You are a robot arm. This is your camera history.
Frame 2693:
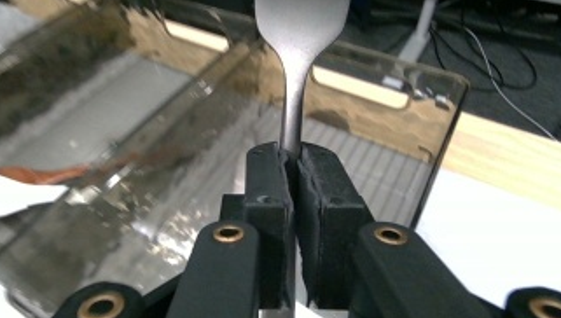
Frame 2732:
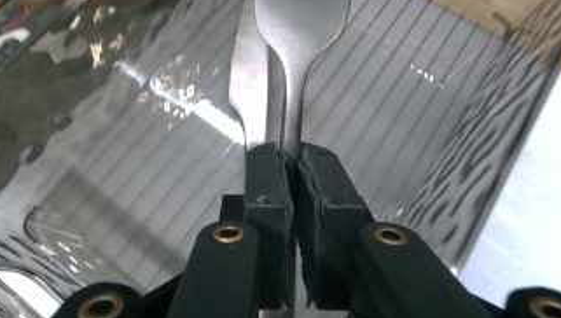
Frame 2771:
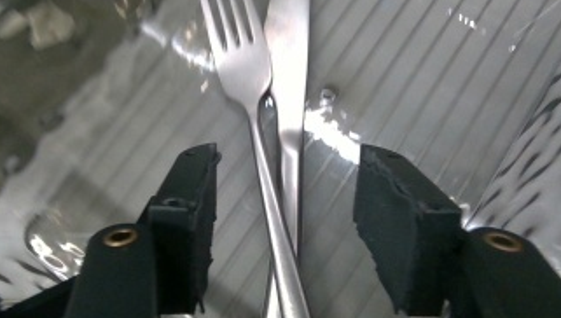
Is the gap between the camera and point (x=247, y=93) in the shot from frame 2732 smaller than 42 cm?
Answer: Yes
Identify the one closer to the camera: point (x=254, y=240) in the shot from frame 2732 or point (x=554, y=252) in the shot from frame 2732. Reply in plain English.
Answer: The nearer one is point (x=254, y=240) in the shot from frame 2732.
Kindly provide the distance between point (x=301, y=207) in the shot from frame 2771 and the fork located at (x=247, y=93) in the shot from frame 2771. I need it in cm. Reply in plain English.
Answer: Close to 5.4 cm.
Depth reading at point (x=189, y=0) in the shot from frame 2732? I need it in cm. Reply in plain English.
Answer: Roughly 20.0 cm.
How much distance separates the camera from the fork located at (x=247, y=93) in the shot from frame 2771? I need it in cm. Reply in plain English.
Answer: It's roughly 16.4 cm from the lens.
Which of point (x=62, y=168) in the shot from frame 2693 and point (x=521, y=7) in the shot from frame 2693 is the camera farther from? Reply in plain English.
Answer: Point (x=521, y=7) in the shot from frame 2693 is further away.
